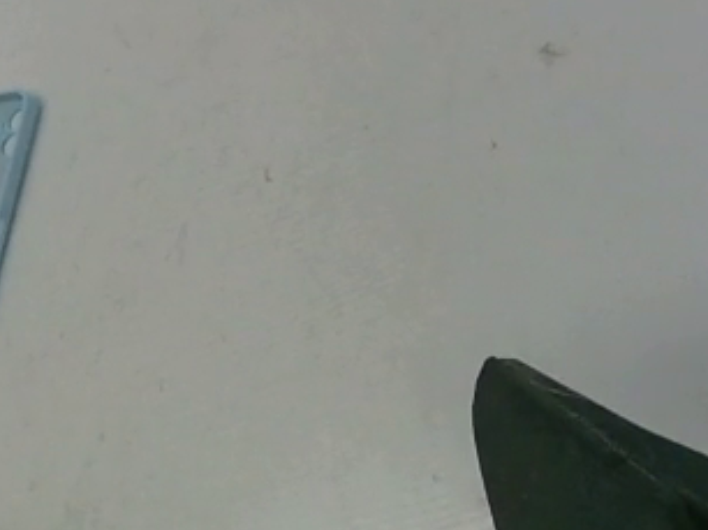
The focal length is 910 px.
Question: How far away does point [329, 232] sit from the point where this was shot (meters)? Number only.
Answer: 0.426

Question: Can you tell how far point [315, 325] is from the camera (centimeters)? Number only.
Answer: 41.1

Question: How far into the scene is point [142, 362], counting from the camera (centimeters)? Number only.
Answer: 43.5

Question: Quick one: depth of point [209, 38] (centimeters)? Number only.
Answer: 50.1

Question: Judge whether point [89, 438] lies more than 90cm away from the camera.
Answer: No

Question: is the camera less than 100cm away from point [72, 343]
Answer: Yes

